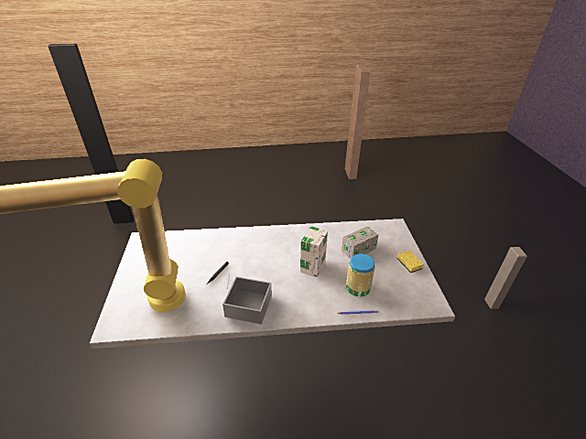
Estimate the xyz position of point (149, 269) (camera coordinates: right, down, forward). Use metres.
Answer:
(-0.451, 0.157, 1.170)

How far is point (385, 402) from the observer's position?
189.7 centimetres

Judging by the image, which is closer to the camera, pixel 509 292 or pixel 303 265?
pixel 303 265

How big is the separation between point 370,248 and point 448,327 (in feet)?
3.737

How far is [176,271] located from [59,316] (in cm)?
154.3

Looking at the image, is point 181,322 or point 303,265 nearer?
point 181,322

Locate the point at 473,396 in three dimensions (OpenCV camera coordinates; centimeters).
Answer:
(93.7, 91.8, 192.6)

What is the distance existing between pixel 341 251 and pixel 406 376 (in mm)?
979

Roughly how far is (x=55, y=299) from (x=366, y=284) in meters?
2.139

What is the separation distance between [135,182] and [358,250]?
0.849 meters

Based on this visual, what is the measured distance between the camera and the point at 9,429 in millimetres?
1782

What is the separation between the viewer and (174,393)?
6.316ft

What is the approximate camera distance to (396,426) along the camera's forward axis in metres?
1.806

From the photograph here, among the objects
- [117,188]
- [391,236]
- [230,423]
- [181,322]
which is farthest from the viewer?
[230,423]

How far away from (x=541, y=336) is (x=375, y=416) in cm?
117.1

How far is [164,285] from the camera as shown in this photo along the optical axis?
46.87 inches

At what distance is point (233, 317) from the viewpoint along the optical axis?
1233 millimetres

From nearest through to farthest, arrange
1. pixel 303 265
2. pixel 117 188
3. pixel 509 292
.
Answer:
pixel 117 188, pixel 303 265, pixel 509 292

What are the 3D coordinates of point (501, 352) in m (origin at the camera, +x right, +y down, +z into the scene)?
(1.193, 0.763, 2.129)

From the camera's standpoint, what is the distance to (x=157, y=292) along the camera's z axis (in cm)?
120.5

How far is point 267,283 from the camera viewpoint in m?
1.277

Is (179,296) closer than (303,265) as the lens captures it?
Yes

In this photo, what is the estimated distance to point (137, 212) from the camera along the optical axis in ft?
3.381
